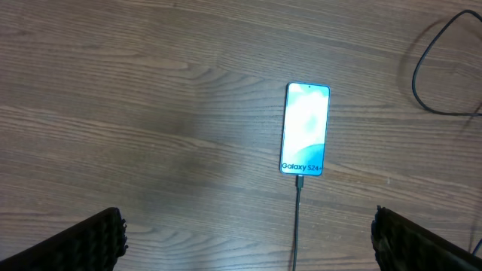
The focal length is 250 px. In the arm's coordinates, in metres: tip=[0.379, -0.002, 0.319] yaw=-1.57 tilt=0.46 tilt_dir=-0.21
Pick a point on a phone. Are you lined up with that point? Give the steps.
Phone: pixel (306, 108)
Spot straight below the gripper: (221, 155)
Gap right in the image ≈ 0.146 m
Gap up in the image ≈ 0.082 m
Image right, in the arm's axes = (cos(yaw), sin(yaw)) = (cos(-1.57), sin(-1.57)) = (0.001, -1.000)
Image up, in the arm's axes = (-sin(yaw), cos(yaw)) = (1.000, 0.001)
Move = gap right · image right + gap up · image up = 0.146 · (0.001, -1.000) + 0.082 · (1.000, 0.001) = (0.082, -0.146) m
Target = tip + move = (0.379, -0.002) + (0.082, -0.146) = (0.461, -0.148) m
Length of the move = √(0.082² + (-0.146)²) = 0.167 m
Lined up (within 0.02 m)? 0.167 ≥ 0.02, so no
